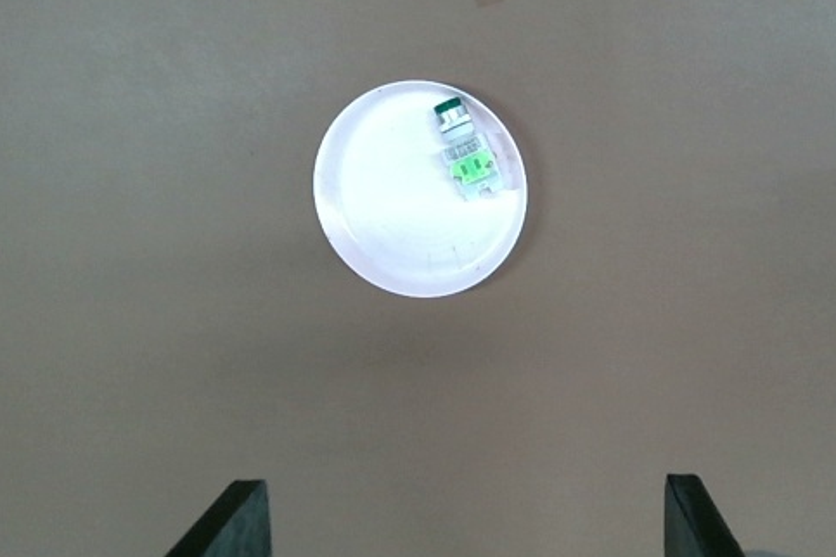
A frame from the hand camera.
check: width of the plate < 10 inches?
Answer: yep
